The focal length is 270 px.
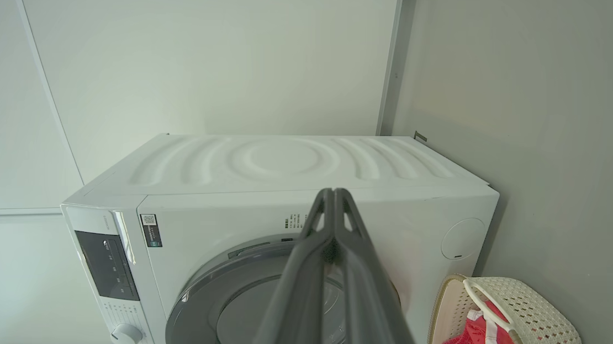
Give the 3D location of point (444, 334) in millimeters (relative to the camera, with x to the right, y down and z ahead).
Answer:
(256, 302, 486)

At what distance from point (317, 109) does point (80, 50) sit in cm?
58.5

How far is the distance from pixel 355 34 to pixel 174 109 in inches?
19.87

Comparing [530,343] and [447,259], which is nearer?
[530,343]

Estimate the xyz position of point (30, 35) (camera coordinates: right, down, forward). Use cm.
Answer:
(-62.9, -31.2, 61.9)

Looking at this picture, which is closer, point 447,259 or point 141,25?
point 447,259

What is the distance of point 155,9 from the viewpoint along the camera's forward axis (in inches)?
24.61

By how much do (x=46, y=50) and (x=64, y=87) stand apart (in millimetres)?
88

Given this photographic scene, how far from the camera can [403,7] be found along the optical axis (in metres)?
0.655

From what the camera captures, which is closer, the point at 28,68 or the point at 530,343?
the point at 530,343

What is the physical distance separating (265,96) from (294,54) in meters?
0.130

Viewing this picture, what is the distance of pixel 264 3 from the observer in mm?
647

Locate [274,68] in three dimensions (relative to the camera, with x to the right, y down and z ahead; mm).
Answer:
(-80, -263, 698)

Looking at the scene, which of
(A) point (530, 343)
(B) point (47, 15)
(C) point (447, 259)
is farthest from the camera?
(B) point (47, 15)

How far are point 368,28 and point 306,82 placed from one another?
0.211m

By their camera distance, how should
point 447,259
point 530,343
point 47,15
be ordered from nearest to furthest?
point 530,343
point 447,259
point 47,15

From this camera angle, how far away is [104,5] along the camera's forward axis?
2.011ft

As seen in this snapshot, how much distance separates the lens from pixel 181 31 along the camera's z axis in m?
0.655

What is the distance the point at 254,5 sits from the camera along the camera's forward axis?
2.124 feet

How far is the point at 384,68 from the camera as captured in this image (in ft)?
2.391

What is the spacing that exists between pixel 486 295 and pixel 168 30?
0.824 meters

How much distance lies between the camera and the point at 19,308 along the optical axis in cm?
91.0

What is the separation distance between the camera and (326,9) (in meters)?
0.665
